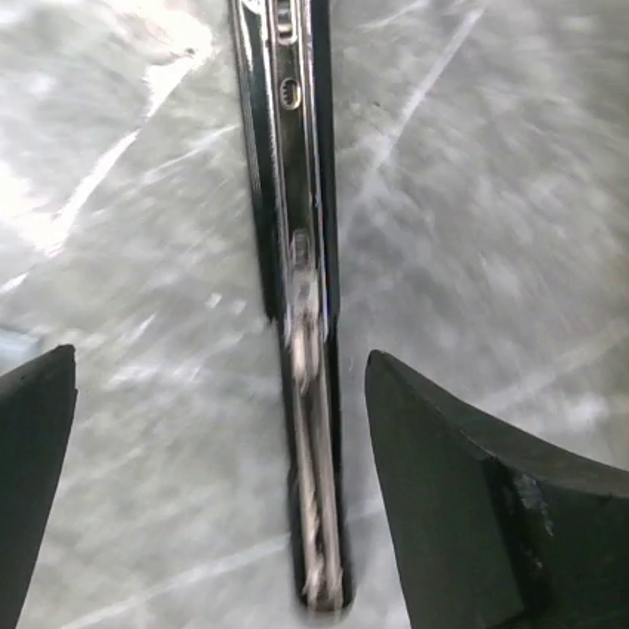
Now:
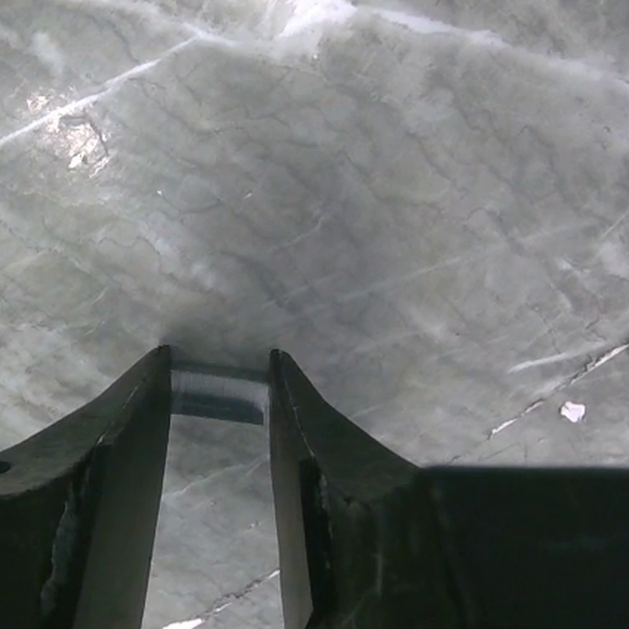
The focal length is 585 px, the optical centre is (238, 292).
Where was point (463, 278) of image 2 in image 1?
out of view
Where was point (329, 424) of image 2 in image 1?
on the gripper
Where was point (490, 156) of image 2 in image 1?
out of view
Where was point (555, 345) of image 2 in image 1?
out of view
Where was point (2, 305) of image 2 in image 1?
out of view
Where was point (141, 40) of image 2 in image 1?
out of view
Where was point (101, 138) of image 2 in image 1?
out of view
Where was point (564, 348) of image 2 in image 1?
out of view
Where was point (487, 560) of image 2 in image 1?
on the gripper
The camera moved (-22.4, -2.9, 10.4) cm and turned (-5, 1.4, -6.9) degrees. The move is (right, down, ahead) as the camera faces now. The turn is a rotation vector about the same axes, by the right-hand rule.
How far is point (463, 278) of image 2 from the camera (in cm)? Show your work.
In image 1: out of view, so can't triangulate
Depth by eye: about 14.2 cm
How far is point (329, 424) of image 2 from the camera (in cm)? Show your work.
In image 1: it moves with the camera, so can't triangulate
Depth by eye: about 9.6 cm
